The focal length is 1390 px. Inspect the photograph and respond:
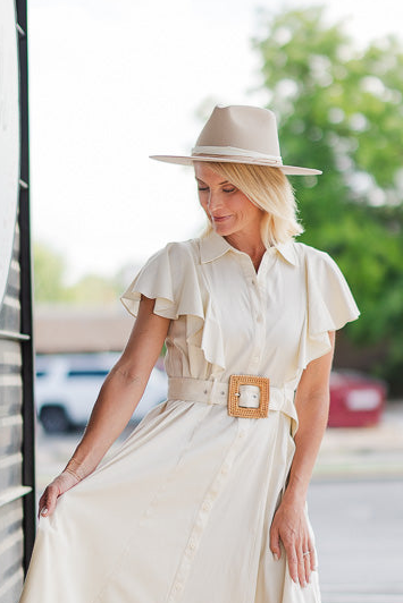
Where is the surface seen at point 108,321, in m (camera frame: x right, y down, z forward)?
(-2.54, 0.55, 38.13)

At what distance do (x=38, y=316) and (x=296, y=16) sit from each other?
35.1 ft

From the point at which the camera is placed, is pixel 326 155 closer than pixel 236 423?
No

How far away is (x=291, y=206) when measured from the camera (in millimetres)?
3612

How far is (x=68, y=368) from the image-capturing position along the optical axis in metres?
26.0

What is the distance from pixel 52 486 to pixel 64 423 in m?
22.9

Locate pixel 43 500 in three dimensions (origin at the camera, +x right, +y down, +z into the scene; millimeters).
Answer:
(-389, 490, 3416)

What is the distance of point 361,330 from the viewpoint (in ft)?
109

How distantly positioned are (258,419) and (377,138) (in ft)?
97.9

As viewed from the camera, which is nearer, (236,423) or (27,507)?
(236,423)

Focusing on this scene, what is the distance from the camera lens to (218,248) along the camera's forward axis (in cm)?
357

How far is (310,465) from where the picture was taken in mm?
3497

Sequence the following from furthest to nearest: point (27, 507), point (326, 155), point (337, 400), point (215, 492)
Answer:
point (326, 155) → point (337, 400) → point (27, 507) → point (215, 492)

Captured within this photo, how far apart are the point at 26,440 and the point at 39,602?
4.78 feet

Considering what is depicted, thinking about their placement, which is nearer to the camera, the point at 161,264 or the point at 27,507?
the point at 161,264

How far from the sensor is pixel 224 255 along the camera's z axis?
3.57 m

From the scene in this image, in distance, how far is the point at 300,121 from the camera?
108ft

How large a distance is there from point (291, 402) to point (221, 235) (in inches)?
18.4

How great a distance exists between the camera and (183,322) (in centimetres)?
352

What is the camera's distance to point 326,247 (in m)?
32.8

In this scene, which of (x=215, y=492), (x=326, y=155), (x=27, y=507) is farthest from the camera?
(x=326, y=155)

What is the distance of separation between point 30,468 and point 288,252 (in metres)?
1.55

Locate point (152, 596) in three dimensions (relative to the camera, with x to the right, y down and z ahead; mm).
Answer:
(-120, 727, 3393)
